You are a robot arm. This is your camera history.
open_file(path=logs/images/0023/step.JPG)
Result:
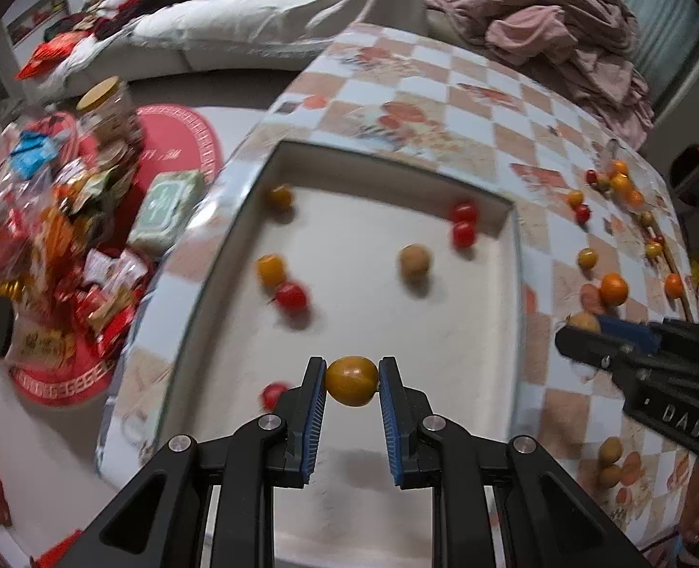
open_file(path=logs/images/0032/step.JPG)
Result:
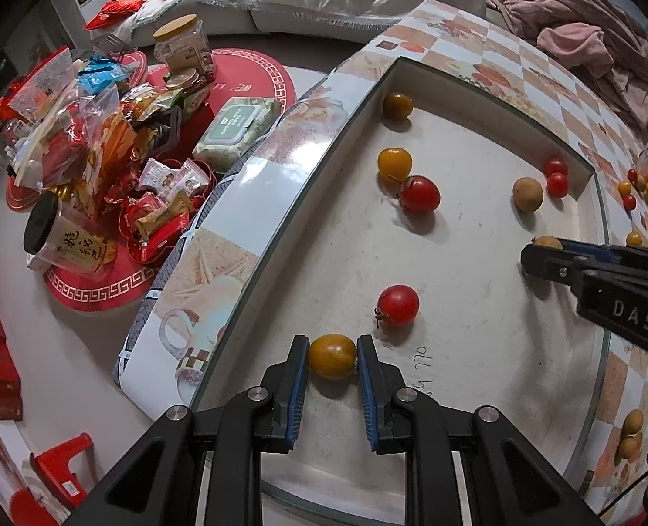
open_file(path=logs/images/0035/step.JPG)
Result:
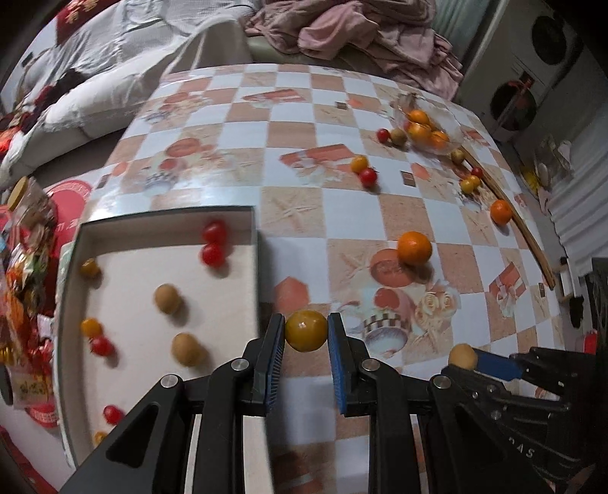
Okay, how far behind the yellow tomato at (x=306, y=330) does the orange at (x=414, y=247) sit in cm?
9.1 cm
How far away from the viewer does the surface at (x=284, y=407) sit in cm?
16.5 cm
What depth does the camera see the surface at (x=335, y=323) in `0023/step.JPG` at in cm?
19.9 cm
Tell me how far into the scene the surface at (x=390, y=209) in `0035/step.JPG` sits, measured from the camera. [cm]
25.3 cm
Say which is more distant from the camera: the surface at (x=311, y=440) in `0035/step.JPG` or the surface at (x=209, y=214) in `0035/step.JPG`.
The surface at (x=209, y=214) in `0035/step.JPG`
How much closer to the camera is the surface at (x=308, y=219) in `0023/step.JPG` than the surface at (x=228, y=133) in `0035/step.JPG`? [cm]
4.3 cm
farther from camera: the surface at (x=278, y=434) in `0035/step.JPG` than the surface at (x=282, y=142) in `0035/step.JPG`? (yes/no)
No
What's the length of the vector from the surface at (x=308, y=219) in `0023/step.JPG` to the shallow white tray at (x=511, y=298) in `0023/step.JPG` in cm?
16.8 cm
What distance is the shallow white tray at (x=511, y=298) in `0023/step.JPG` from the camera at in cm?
19.8 cm
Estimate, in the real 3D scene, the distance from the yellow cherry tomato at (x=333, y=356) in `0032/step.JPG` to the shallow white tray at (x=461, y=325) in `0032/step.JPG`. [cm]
7.4 cm
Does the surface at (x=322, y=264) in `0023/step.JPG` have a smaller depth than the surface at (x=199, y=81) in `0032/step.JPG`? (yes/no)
Yes
